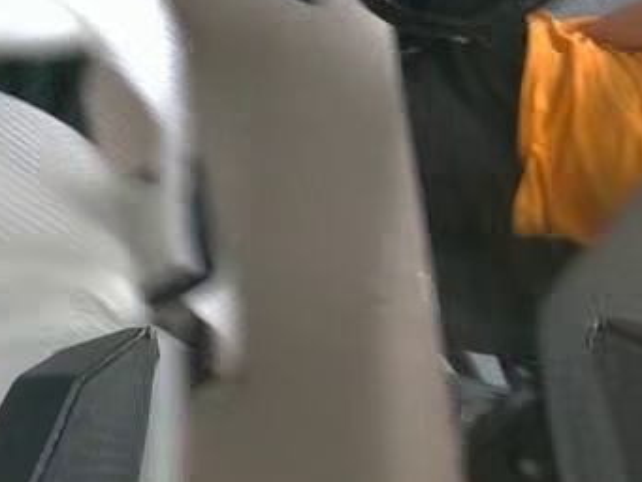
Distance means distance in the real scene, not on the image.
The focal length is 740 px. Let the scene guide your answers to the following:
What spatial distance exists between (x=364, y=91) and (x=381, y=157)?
0.035 metres

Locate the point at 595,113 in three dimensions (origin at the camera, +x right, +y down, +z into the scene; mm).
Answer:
(377, -172, 1046)

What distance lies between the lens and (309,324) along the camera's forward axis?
24.6 centimetres

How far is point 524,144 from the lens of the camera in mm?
1033

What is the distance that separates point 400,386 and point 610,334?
0.520ft

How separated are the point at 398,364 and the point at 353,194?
71 mm

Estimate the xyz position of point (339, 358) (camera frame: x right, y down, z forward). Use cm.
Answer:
(0.7, 3.9, 24.6)

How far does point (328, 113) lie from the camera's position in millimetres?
313

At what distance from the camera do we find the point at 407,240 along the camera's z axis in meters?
0.304

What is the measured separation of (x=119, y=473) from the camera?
0.084 meters

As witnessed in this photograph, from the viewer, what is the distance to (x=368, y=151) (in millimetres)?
317

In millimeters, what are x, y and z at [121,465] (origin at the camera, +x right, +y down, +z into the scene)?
(-23, 26, 85)

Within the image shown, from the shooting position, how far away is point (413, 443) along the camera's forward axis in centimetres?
24.7

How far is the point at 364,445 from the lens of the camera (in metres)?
0.233

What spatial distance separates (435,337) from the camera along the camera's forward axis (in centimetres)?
28.5

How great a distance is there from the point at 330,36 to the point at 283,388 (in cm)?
17.9

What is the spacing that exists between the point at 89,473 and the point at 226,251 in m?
0.165
